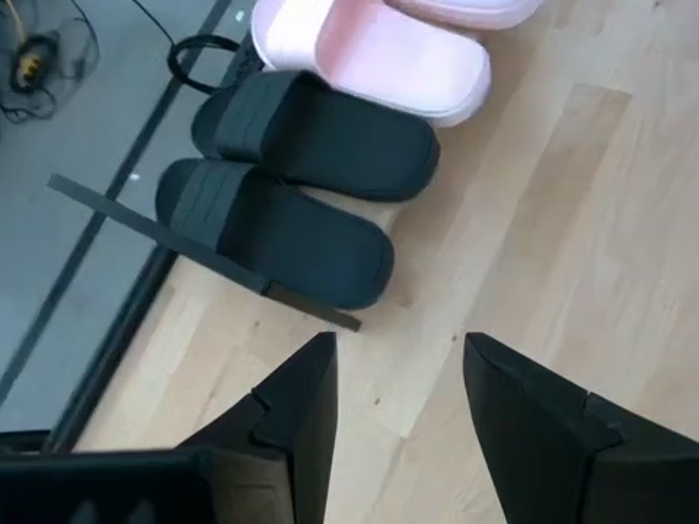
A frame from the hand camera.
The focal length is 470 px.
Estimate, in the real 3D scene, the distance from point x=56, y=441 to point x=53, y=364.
133.8 cm
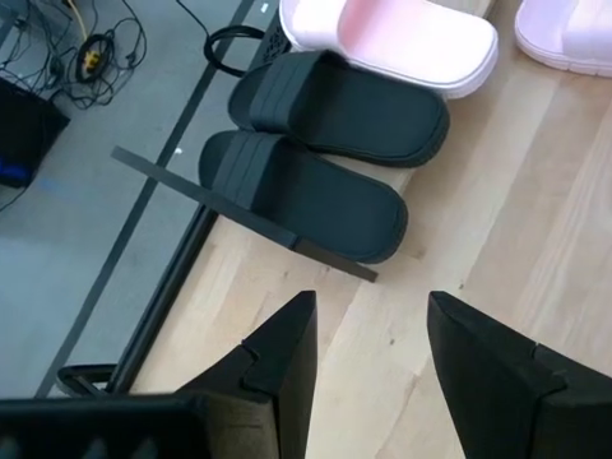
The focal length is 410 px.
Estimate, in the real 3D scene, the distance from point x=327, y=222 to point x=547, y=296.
20.4 cm
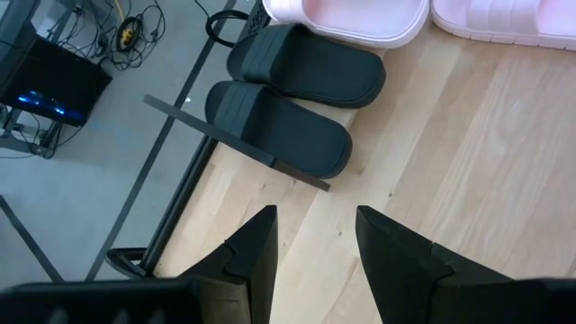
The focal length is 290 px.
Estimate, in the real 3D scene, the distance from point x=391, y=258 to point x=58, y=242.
249.7 cm
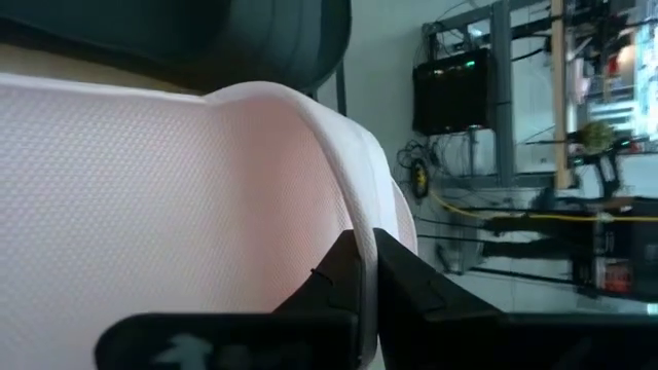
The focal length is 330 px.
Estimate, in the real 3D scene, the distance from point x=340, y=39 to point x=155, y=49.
11.3 cm
